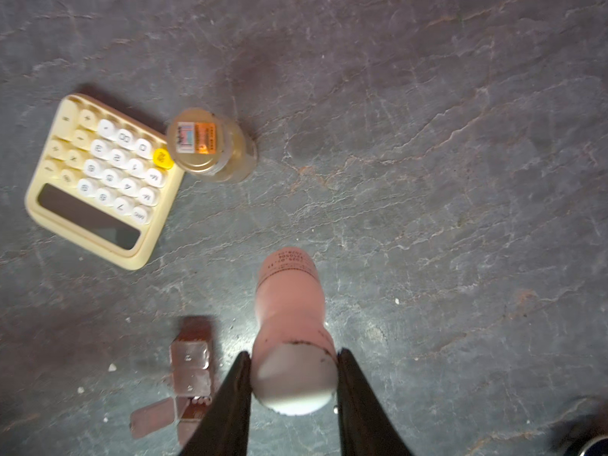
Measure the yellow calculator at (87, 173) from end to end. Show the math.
Real size: about 12.9 cm
Endpoints: (42, 151), (168, 212)
Apparent size = sqrt((168 - 42)^2 + (212 - 151)^2) = 140 px
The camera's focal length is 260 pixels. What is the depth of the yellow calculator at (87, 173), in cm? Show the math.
Distance from the camera = focal length * real size / apparent size = 260 * 12.9 / 140 = 24.0 cm
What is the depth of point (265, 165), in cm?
26.0
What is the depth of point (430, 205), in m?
0.259
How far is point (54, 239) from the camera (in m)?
0.278
